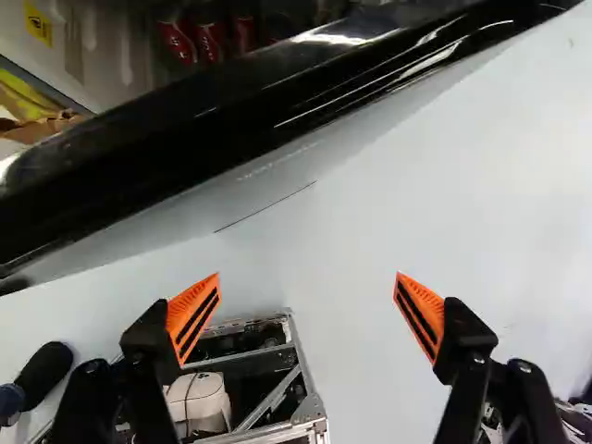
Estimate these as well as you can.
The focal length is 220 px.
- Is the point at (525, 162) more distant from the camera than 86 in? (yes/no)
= no
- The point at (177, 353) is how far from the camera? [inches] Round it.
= 5
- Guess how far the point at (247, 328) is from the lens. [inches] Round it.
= 32
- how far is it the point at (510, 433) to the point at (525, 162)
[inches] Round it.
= 60
